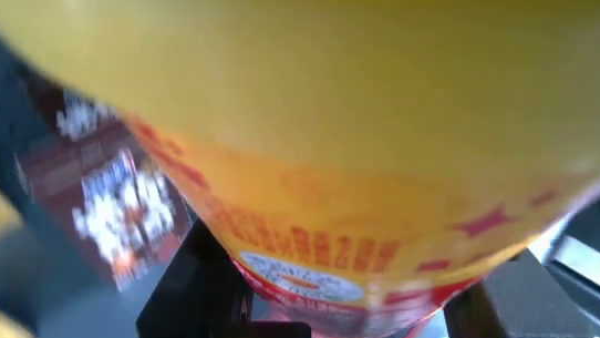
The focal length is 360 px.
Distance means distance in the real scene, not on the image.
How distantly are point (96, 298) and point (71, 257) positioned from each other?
0.06 meters

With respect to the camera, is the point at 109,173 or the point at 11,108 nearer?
the point at 109,173

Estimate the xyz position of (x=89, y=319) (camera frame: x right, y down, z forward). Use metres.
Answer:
(-0.186, 0.133, 0.324)

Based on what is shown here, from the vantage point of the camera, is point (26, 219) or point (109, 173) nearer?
point (109, 173)

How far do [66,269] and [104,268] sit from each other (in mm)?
65

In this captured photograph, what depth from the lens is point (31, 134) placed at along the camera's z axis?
1.288 feet

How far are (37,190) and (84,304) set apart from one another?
0.15m

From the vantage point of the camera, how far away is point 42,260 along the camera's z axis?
0.36 metres

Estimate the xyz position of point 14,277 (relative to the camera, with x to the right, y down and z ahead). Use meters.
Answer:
(-0.268, 0.102, 0.347)

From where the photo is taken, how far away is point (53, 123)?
1.171 ft

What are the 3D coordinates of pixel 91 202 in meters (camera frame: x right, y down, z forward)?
(-0.153, 0.024, 0.269)

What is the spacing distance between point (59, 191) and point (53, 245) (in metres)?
0.16

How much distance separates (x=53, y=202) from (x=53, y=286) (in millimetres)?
143

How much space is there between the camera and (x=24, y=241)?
37.3 cm

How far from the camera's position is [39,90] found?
0.33 metres

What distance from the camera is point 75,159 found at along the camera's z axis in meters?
0.25

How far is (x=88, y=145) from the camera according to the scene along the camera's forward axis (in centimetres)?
25.4

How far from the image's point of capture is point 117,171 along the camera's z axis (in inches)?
10.67

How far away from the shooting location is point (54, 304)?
33.1 centimetres

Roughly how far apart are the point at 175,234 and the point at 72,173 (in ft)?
0.44
